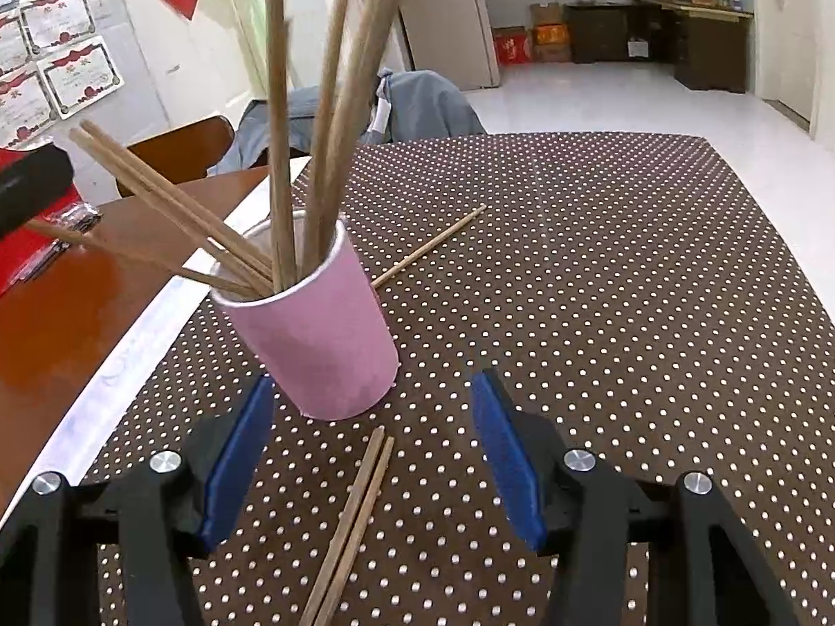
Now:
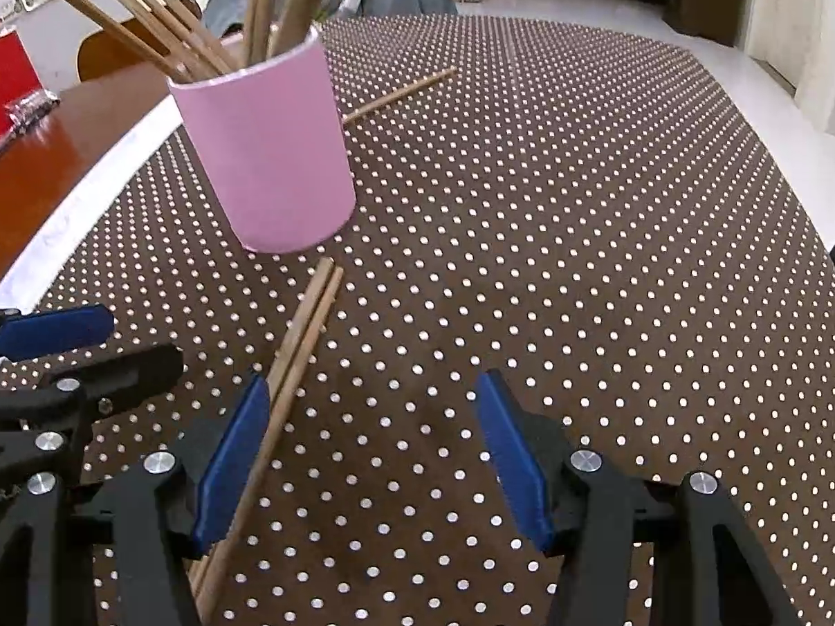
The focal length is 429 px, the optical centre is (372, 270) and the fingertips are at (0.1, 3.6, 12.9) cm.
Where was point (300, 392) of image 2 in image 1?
[362, 548]
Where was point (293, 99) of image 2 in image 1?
[329, 305]
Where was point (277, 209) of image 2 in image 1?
[328, 387]
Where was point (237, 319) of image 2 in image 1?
[301, 480]
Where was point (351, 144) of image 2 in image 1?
[392, 304]
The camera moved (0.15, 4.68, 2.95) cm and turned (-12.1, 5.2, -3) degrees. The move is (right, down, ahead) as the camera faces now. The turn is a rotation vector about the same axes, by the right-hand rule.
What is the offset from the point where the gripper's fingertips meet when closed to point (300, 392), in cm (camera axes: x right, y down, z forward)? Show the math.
In image 1: (362, 548)
Lens distortion: too large to triangulate
Depth ≈ 18.3 cm
Right of the camera ≈ -3.2 cm
Down from the camera ≈ 5.4 cm
Offset = (right, down, depth) - fingertips = (-3.2, 5.4, 18.3) - (0.1, 3.6, 12.9) = (-3.3, 1.8, 5.4) cm
Between the fingers? no
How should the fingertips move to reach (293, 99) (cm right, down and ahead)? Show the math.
In image 1: (329, 305)
Lens distortion: too large to triangulate
Depth ≈ 18.0 cm
Right of the camera ≈ -3.5 cm
Down from the camera ≈ -7.7 cm
Offset = (right, down, depth) - fingertips = (-3.5, -7.7, 18.0) - (0.1, 3.6, 12.9) = (-3.6, -11.3, 5.1) cm
Between the fingers? no
